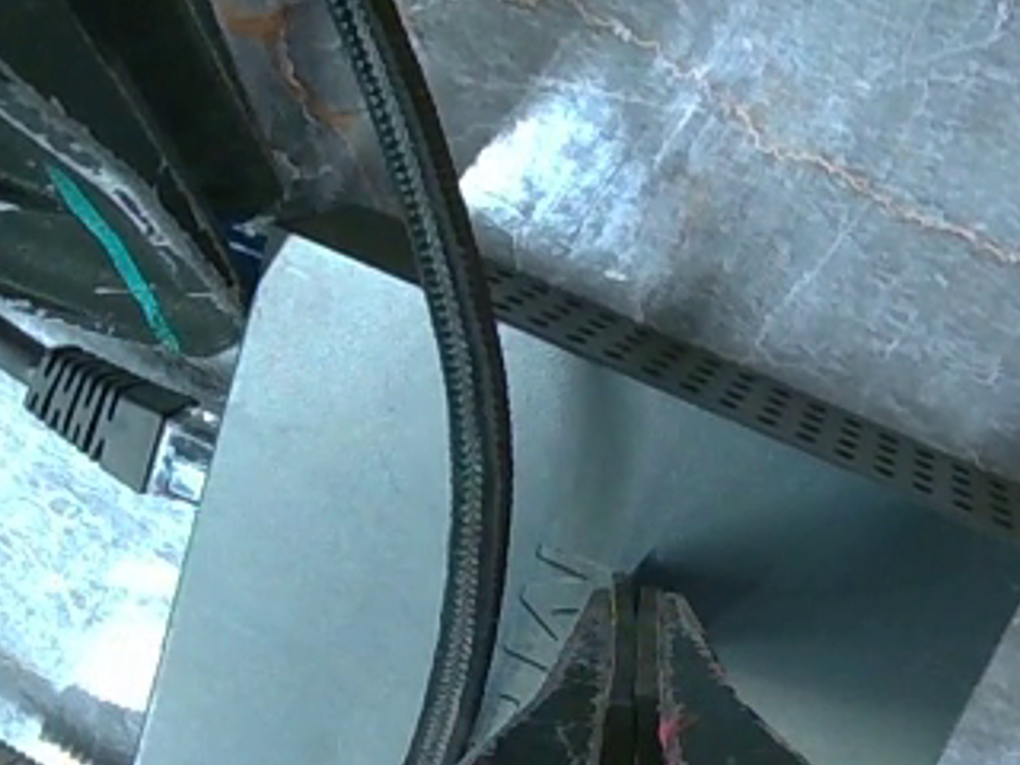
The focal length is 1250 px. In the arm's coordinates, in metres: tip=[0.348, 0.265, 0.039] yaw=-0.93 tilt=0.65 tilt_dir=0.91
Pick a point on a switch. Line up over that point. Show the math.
Switch: pixel (887, 607)
Where the gripper would land: (683, 547)
Offset right in the image ≈ 0.028 m
Offset up in the image ≈ 0.003 m
Image right, in the arm's axes = (cos(yaw), sin(yaw)) = (cos(-0.93), sin(-0.93)) = (0.598, -0.802)
Image up, in the arm's axes = (-sin(yaw), cos(yaw)) = (0.802, 0.598)
Move = offset right · image right + offset up · image up = 0.028 · (0.598, -0.802) + 0.003 · (0.802, 0.598) = (0.019, -0.021) m
New position = tip + move = (0.348, 0.265) + (0.019, -0.021) = (0.367, 0.244) m
Distance to move = √(0.019² + (-0.021)²) = 0.028 m
Lined up already (within 0.02 m)? 0.028 ≥ 0.02, so no
